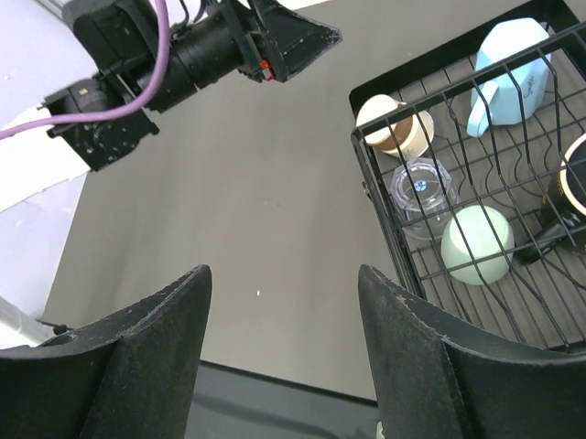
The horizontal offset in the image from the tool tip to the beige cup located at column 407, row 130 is 15.1 cm right.
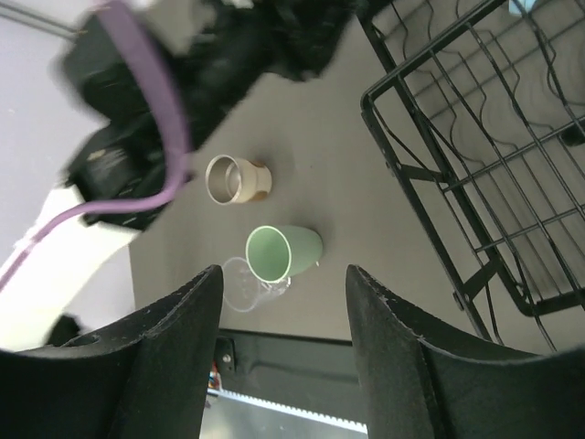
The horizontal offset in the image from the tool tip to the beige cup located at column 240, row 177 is 7.3 cm left.
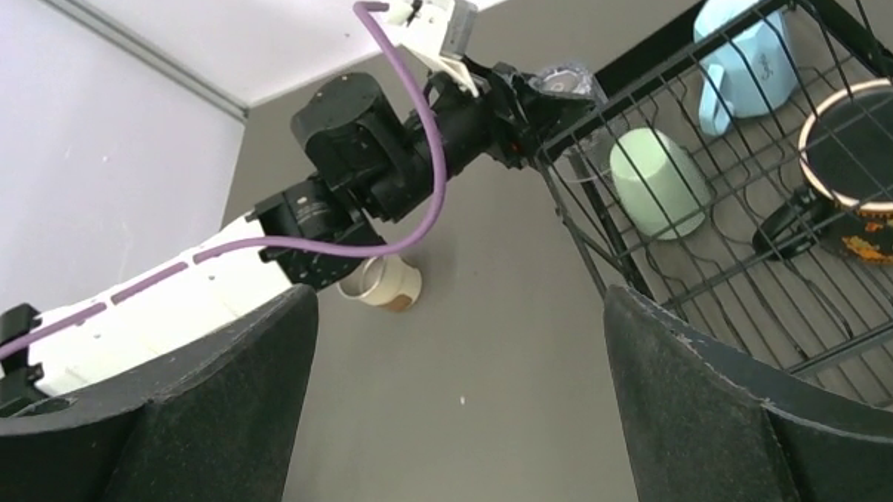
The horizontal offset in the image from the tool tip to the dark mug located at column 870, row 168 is 27.6 cm right.
